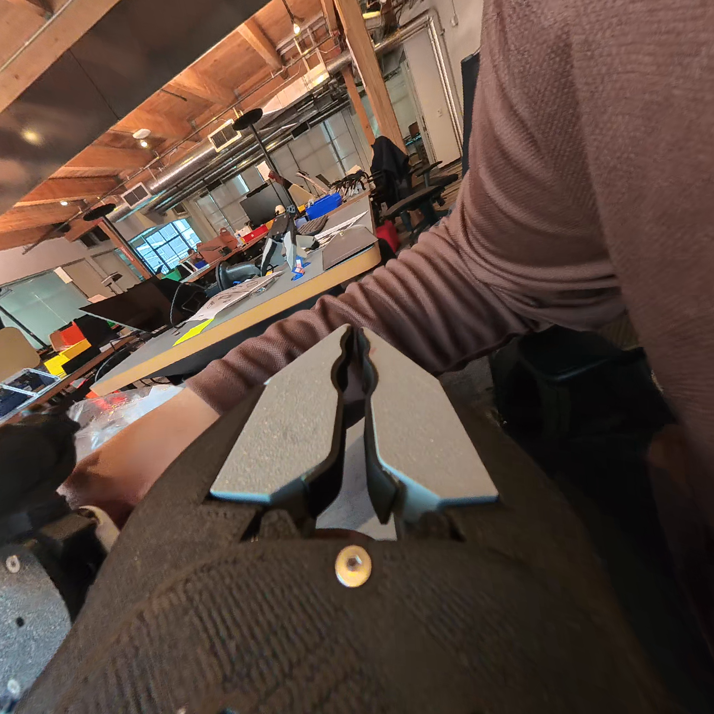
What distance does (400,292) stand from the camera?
0.25 m

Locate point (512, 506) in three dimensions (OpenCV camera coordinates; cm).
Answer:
(3.2, 3.1, 6.2)

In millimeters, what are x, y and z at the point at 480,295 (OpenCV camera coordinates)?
(103, -52, 250)

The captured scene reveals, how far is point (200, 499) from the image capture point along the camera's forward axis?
6.4cm

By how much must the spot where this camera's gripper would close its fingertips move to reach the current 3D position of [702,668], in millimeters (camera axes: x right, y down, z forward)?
(183, 180, 6)

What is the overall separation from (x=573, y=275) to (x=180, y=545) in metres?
0.22

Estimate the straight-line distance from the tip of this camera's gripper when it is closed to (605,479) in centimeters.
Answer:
24.0

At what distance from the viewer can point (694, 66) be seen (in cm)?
7.8

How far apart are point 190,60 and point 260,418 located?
4.49 m

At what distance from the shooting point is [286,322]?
0.23 m

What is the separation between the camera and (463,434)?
3.10 inches

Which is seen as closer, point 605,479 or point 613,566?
point 613,566

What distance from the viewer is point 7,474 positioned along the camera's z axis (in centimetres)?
10.5

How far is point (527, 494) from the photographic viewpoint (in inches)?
2.55

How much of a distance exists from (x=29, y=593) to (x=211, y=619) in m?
0.10

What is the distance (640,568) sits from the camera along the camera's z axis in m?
0.19

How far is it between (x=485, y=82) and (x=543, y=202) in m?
0.06

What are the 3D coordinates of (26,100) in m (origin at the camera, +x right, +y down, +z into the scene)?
(-3.392, -2.625, 3.072)

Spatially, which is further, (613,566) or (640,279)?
(613,566)

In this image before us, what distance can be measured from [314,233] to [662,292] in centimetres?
116.5

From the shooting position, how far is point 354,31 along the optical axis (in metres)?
2.71

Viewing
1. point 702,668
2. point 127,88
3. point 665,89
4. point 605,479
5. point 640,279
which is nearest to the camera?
point 665,89

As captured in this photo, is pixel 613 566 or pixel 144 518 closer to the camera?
pixel 144 518

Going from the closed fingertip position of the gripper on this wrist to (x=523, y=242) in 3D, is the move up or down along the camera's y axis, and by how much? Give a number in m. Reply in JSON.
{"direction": "up", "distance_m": 0.055}

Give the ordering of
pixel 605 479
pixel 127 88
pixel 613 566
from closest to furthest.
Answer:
pixel 613 566
pixel 605 479
pixel 127 88

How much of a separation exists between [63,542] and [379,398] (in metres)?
0.11

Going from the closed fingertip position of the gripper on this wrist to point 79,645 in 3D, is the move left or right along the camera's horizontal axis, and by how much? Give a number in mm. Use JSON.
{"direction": "left", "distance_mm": 41}
